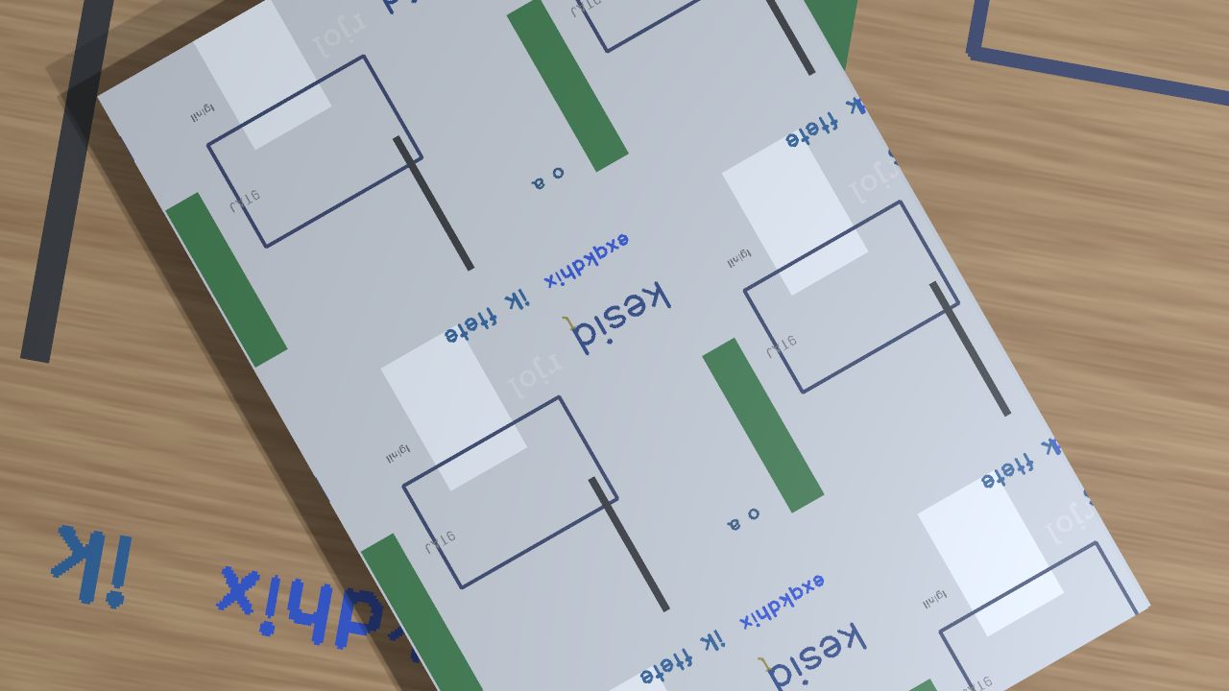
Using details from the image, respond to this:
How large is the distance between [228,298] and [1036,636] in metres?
0.200

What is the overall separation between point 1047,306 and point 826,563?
8.5cm

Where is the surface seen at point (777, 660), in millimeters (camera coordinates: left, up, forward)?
(-37, -72, 476)

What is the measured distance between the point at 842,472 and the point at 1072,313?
73 mm

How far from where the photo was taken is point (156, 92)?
476mm

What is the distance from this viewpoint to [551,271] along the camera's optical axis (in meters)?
0.476

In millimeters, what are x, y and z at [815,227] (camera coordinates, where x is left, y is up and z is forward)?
(-46, 27, 476)

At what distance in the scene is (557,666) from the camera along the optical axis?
476 millimetres

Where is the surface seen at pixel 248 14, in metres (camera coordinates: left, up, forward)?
(0.084, 0.075, 0.476)

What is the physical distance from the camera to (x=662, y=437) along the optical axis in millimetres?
476

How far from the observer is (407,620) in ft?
1.562

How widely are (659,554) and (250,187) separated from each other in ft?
0.411

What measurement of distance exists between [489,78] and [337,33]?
0.118ft

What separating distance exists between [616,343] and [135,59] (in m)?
0.136

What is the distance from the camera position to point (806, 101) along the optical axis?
476 millimetres

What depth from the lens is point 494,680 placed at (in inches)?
18.74

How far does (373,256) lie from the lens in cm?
47.6

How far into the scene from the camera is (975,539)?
0.476 metres
